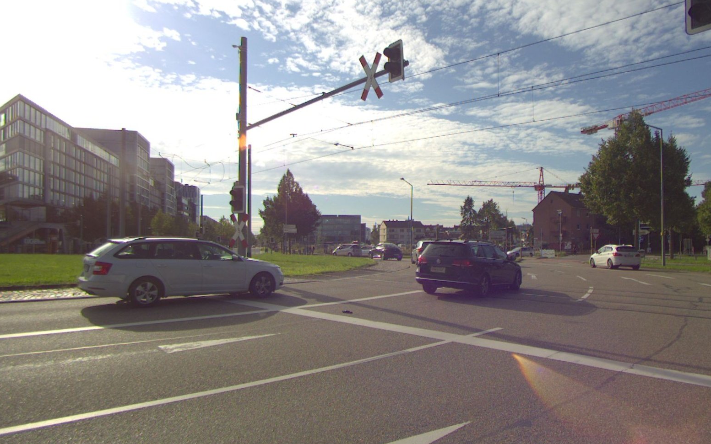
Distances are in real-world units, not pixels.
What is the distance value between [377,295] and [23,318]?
7.13 m

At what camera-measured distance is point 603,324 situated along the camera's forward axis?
25.6 feet

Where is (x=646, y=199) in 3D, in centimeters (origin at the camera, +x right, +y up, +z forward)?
(2211, 168, 3336)

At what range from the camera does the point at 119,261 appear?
31.1 ft

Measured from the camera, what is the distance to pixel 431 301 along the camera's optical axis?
10532 mm

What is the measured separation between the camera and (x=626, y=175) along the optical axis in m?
33.7

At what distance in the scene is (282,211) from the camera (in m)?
78.6

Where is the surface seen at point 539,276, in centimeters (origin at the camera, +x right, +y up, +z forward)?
(730, -210, 1760)

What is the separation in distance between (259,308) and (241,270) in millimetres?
2315

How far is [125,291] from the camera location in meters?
9.53

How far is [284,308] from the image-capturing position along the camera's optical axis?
9178 mm

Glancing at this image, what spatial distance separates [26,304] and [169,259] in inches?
115

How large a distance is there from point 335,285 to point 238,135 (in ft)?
23.4

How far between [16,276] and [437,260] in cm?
1122

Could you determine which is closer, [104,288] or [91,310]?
[91,310]

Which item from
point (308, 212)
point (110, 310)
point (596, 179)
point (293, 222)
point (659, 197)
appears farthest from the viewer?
point (308, 212)

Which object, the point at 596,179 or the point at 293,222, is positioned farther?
the point at 293,222

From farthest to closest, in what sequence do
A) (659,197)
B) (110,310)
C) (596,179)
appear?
(596,179) → (659,197) → (110,310)

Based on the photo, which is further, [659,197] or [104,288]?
[659,197]

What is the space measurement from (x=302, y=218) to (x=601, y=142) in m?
52.1

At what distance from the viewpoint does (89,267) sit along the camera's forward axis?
30.1ft

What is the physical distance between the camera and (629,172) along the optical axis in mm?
33669

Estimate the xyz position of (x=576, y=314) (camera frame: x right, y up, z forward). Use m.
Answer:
(4.35, -1.76, 8.67)
